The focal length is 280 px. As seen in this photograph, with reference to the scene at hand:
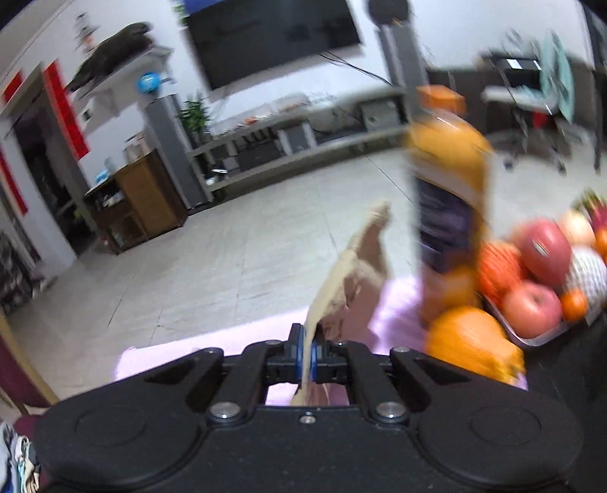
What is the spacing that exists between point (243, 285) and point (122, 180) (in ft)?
4.724

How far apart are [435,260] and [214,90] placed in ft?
7.131

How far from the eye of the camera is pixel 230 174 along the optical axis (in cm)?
201.7

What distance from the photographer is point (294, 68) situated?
5.719 feet

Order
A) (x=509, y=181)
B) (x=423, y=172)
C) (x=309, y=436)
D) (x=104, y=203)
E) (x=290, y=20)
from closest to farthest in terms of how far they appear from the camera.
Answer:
(x=309, y=436) < (x=423, y=172) < (x=509, y=181) < (x=290, y=20) < (x=104, y=203)

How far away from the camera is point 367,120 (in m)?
1.877

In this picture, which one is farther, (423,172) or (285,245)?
(285,245)

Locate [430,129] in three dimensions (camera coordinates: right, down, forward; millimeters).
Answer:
(97, -107, 196)

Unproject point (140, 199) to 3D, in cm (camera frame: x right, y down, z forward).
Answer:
(-129.7, -48.1, 184.4)

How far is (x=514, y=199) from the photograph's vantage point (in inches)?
42.84

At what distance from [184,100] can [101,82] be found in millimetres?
739

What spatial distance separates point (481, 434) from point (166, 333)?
128.9 centimetres

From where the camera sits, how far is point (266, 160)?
2.035 m

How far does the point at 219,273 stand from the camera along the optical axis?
134.3 cm

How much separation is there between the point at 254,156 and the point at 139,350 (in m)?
1.822

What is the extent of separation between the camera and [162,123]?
1696 mm

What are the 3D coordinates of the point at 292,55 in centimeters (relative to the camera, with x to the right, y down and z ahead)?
(-12.7, -151.2, 166.1)

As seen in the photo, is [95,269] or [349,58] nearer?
[349,58]

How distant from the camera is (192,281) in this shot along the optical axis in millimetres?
1366

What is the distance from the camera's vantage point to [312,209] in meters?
1.552

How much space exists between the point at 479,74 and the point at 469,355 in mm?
2149

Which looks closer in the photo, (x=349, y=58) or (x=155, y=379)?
(x=155, y=379)

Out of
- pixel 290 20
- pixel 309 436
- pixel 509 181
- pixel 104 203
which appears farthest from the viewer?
pixel 104 203
